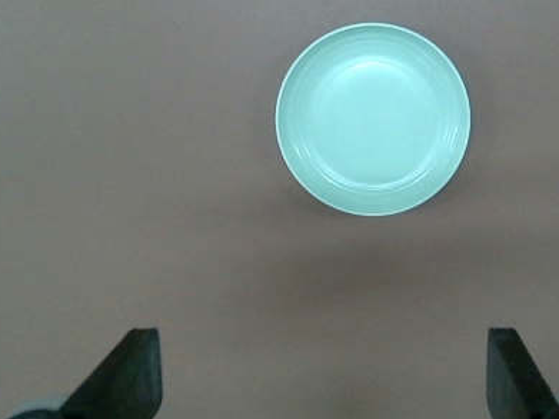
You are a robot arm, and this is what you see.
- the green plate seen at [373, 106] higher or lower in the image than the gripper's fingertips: higher
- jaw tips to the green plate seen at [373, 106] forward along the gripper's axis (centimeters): 42.4
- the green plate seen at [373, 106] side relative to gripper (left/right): right
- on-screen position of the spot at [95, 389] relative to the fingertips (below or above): below
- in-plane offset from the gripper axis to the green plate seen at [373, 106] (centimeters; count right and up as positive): [2.4, 5.0]
